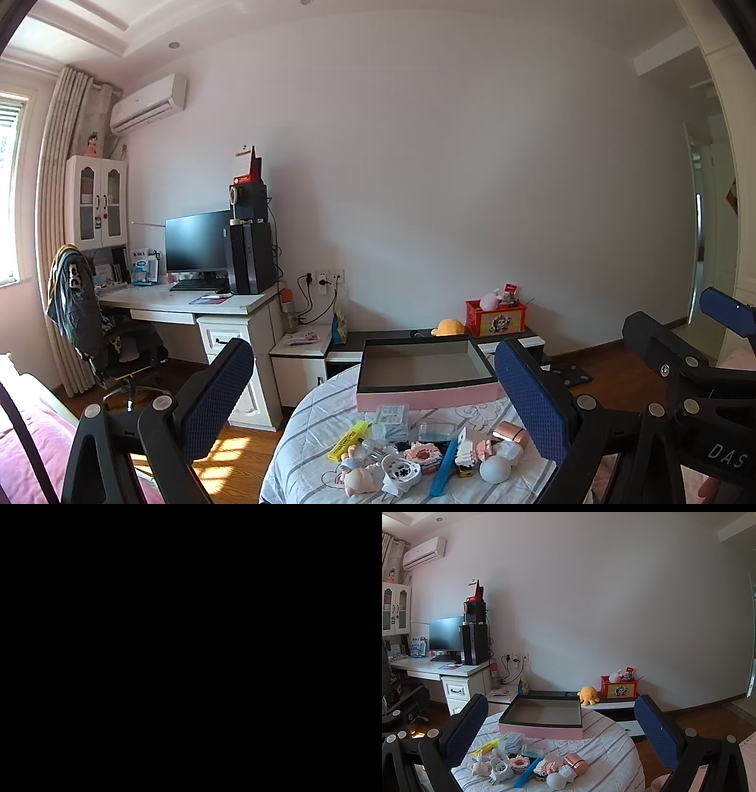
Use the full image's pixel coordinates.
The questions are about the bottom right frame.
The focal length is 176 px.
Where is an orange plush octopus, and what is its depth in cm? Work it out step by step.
Location: (588, 694)
Endpoints: (584, 686), (592, 705)
Apparent size = √((592 - 584)² + (705 - 686)²) = 21 px
Real size ≈ 17.7 cm
Distance = focal length · real size / apparent size = 176 · 17.7 / 21 = 148.3 cm
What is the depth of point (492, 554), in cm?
166.3
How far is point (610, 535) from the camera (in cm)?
156.9
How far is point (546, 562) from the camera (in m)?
1.643
